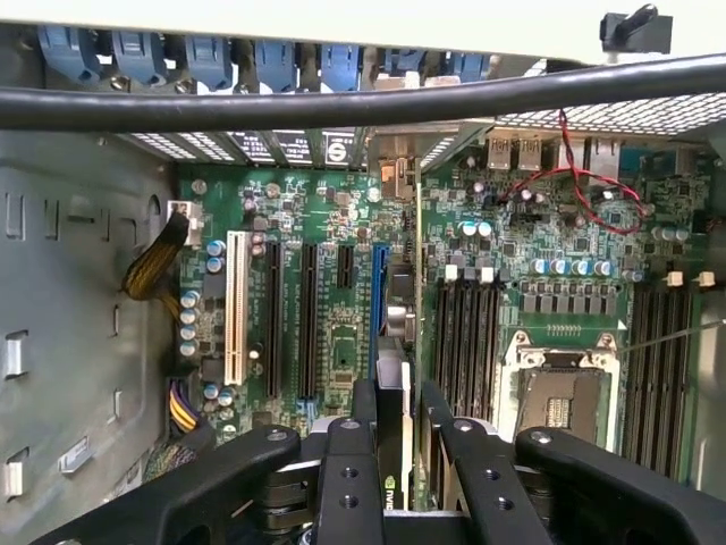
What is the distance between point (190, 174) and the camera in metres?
0.256

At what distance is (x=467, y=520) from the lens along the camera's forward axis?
77 millimetres

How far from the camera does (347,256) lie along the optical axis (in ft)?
0.844

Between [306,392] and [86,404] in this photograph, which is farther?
[306,392]

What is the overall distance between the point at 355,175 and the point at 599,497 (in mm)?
210

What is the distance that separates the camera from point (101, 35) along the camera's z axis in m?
0.137

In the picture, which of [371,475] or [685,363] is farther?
[685,363]

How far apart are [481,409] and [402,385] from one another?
15.3cm

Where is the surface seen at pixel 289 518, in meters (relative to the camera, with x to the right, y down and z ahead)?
(-0.016, 0.053, 0.098)

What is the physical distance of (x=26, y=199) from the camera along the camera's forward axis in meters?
0.139

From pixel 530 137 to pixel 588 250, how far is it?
8.1 cm

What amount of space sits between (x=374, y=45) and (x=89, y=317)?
6.00 inches

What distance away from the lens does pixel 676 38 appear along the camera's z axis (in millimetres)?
115

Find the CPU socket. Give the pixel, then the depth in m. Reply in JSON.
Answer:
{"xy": [563, 392], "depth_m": 0.275}

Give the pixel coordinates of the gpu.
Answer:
(401,308)

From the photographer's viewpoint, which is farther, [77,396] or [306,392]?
[306,392]

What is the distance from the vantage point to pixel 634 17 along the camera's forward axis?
4.36 inches

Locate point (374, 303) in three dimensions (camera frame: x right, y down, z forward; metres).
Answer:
(0.007, 0.015, 0.260)

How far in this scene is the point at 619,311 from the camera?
27.7 cm
